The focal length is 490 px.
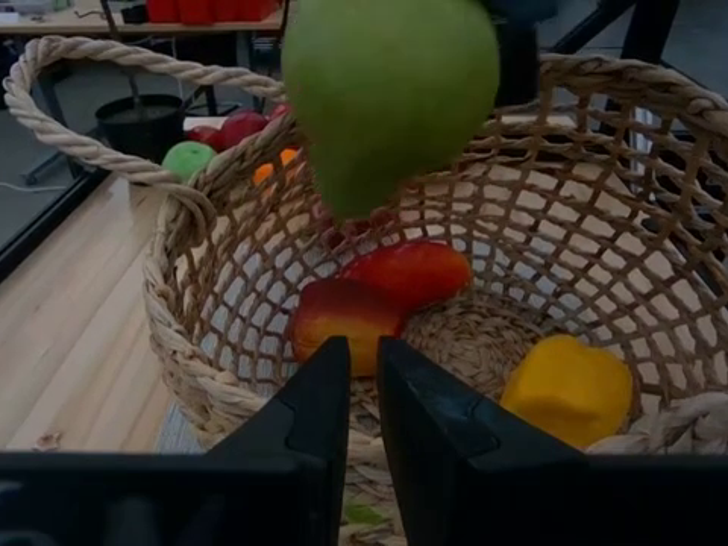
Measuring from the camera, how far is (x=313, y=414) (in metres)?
0.068

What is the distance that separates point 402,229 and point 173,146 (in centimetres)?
44.3

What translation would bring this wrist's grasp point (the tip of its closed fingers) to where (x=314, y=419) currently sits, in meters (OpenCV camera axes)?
(-0.008, 0.000, -0.043)

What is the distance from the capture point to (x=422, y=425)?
7.6 cm

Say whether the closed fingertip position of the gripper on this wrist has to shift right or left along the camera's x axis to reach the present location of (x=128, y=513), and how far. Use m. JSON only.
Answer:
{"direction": "left", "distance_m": 0.018}

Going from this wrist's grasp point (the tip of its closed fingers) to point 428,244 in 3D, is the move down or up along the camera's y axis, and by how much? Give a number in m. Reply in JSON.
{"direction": "up", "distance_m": 0.039}

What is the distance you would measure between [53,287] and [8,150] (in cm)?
339.9

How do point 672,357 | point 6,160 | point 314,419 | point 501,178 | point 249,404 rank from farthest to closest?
point 6,160
point 501,178
point 672,357
point 249,404
point 314,419

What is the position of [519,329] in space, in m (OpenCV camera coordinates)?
(0.114, 0.042, 0.371)

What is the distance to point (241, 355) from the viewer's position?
1.020ft

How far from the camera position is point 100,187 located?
681 mm

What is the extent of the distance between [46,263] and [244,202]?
0.377 meters

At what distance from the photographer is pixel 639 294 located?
31.7 centimetres

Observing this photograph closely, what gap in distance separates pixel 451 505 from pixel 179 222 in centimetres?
19.7

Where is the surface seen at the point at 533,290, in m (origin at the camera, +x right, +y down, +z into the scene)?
(0.125, 0.013, 0.375)

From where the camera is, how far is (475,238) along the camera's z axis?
378 mm

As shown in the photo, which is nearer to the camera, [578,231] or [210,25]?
[578,231]

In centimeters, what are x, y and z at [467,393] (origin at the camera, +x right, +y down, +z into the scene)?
(1.6, 1.9, 7.8)

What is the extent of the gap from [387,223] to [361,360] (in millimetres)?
109

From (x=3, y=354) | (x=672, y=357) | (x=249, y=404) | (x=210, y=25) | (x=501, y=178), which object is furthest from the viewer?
(x=210, y=25)

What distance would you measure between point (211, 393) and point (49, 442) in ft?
0.882

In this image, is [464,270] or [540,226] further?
[540,226]

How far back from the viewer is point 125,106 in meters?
0.682

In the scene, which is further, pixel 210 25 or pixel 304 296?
pixel 210 25

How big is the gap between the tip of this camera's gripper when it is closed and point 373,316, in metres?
0.200

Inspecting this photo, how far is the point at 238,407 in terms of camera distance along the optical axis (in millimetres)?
158

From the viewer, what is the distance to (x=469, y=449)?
0.062 metres
